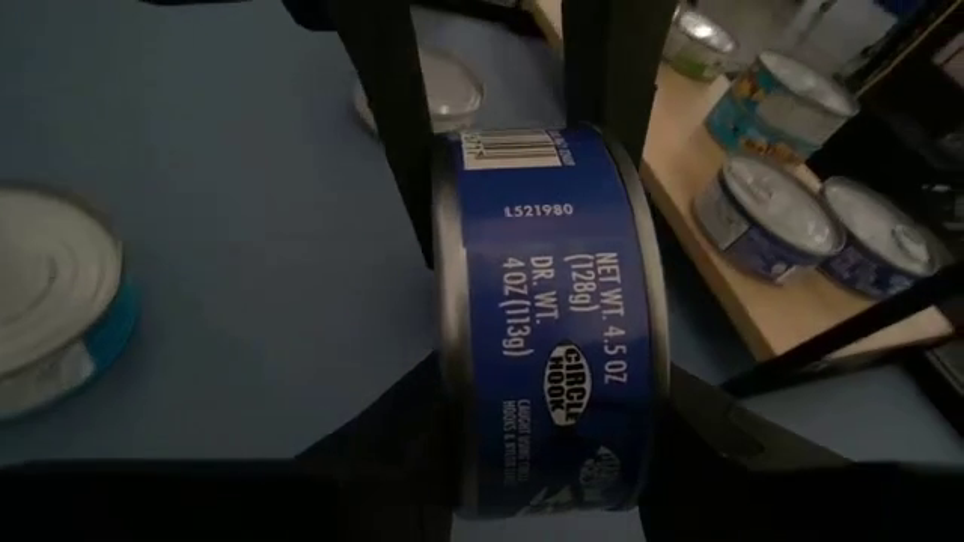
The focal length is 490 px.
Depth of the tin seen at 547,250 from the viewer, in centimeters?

7 cm

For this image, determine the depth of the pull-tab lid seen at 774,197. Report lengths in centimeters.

28 cm

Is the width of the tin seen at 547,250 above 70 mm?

No

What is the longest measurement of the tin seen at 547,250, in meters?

0.07 m

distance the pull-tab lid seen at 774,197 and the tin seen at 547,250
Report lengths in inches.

10 in

